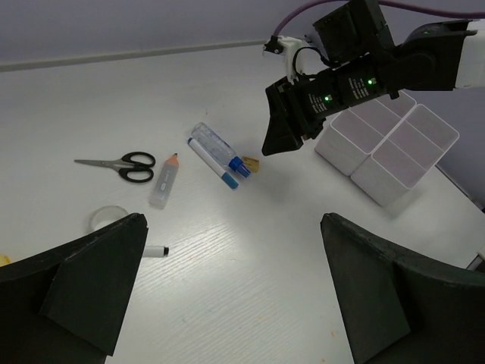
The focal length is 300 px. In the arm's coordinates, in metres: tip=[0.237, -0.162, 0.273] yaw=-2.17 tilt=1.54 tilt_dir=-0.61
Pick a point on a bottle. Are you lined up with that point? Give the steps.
Bottle: pixel (220, 149)
Spot straight below the gripper: (180, 328)
Gap right in the image ~ 0.031 m
Gap up in the image ~ 0.275 m
Image right, in the arm's axes = (cos(yaw), sin(yaw)) = (cos(-2.17), sin(-2.17)) = (-0.564, -0.826)
Image up, in the arm's axes = (-sin(yaw), cos(yaw)) = (0.826, -0.564)
Move = gap right * image right + gap up * image up = 0.031 * (-0.564, -0.826) + 0.275 * (0.826, -0.564) = (0.210, -0.181) m
Goal = tip + move = (0.237, -0.162) + (0.210, -0.181) = (0.447, -0.343) m
Distance to move = sqrt(0.210**2 + (-0.181)**2) = 0.277 m
Lined up (within 0.02 m)? 0.277 >= 0.02, so no
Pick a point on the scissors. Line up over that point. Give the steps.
Scissors: pixel (137, 167)
Spot straight below the gripper: (180, 328)
Gap right in the image ~ -0.094 m
Gap up in the image ~ 0.225 m
Image right, in the arm's axes = (cos(yaw), sin(yaw)) = (cos(-2.17), sin(-2.17)) = (-0.564, -0.826)
Image up, in the arm's axes = (-sin(yaw), cos(yaw)) = (0.826, -0.564)
Move = gap right * image right + gap up * image up = -0.094 * (-0.564, -0.826) + 0.225 * (0.826, -0.564) = (0.239, -0.049) m
Goal = tip + move = (0.237, -0.162) + (0.239, -0.049) = (0.476, -0.211) m
Distance to move = sqrt(0.239**2 + (-0.049)**2) = 0.244 m
Already lined up (within 0.02 m)? 0.244 >= 0.02, so no
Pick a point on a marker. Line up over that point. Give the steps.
Marker: pixel (202, 153)
Spot straight below the gripper: (180, 328)
Gap right in the image ~ 0.004 m
Gap up in the image ~ 0.275 m
Image right, in the arm's axes = (cos(yaw), sin(yaw)) = (cos(-2.17), sin(-2.17)) = (-0.564, -0.826)
Image up, in the arm's axes = (-sin(yaw), cos(yaw)) = (0.826, -0.564)
Move = gap right * image right + gap up * image up = 0.004 * (-0.564, -0.826) + 0.275 * (0.826, -0.564) = (0.225, -0.158) m
Goal = tip + move = (0.237, -0.162) + (0.225, -0.158) = (0.462, -0.320) m
Distance to move = sqrt(0.225**2 + (-0.158)**2) = 0.275 m
Already lined up (within 0.02 m)? 0.275 >= 0.02, so no
